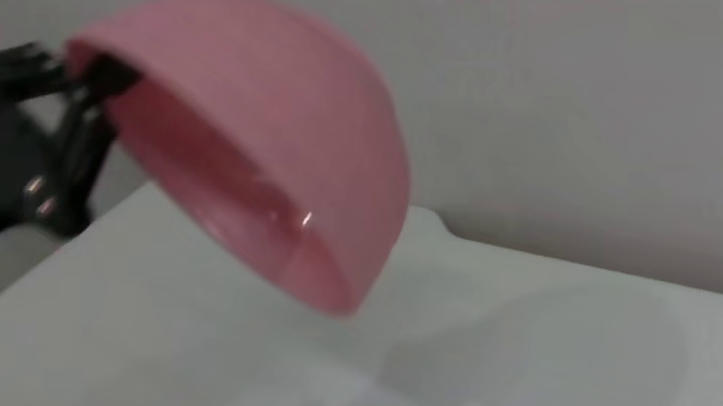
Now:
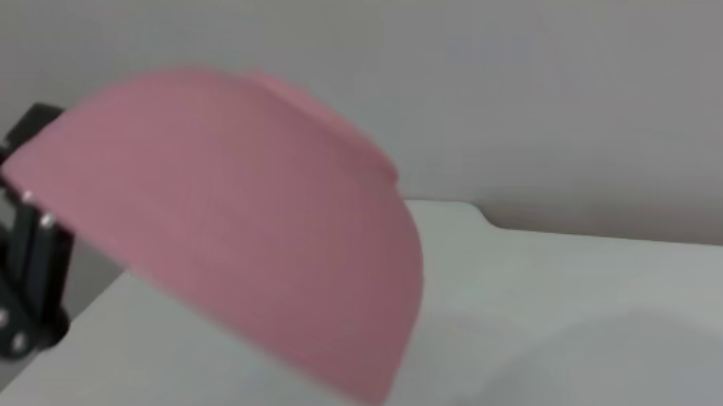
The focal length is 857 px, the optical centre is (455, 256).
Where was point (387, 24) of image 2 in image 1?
[376, 32]
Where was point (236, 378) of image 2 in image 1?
[188, 350]
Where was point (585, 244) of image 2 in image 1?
[537, 264]
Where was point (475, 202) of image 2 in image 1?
[435, 209]
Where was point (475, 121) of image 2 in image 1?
[448, 134]
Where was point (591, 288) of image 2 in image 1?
[537, 306]
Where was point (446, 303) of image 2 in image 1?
[400, 302]
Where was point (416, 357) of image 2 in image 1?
[366, 350]
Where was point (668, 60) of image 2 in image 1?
[632, 105]
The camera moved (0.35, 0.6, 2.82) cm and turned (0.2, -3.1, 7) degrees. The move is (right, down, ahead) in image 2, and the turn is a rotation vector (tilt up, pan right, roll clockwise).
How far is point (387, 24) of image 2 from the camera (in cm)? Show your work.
Same point in image 1: (376, 32)
Lens distortion: small
Without the rotation = (376, 32) rotated by (-0.2, 3.1, -7) degrees = (396, 45)
Shift in y = 45 - 24 = 21 px
Pixels from centre = 45 - 256 = -211 px
Depth = (focal length × move down - pixels from centre × move ahead) / shift = (857 × 0.6 - (-211) × 2.82) / 21 = (514.2 - (-595.02)) / 21 = 1109.22 / 21 = 52.8 cm
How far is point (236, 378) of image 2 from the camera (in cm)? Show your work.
Same point in image 1: (188, 350)
Lens distortion: small
Without the rotation = (188, 350) rotated by (-0.2, 3.1, -7) degrees = (251, 380)
Shift in x = 251 - 236 = 15 px
Pixels from centre = 251 - 455 = -204 px
Depth = (focal length × move right - pixels from centre × move ahead) / shift = (857 × 0.35 - (-204) × 2.82) / 15 = (299.95 - (-575.28)) / 15 = 875.23 / 15 = 58.3 cm
